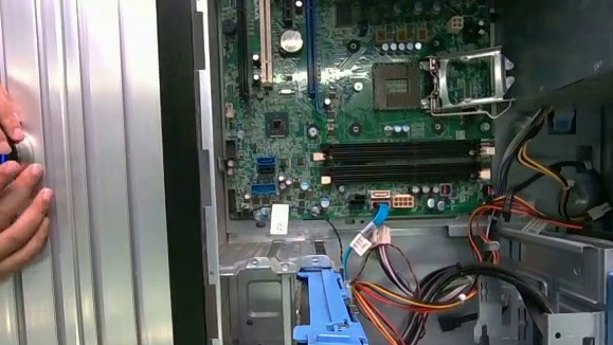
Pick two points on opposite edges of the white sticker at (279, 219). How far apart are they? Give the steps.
Physical span ≈ 2.4 cm
Edges: (279, 204), (279, 234)
Span in the image = 234 − 204 = 30 px
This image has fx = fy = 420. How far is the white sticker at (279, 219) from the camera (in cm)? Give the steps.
Distance from the camera = focal length × physical span / span in the image = 420 × 2.4 / 30 = 33.6 cm
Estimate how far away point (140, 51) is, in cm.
39.7
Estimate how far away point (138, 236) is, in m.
0.408
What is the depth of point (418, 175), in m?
0.378
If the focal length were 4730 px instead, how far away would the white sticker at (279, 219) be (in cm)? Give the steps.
Distance from the camera = focal length × physical span / span in the image = 4730 × 2.4 / 30 = 378.4 cm
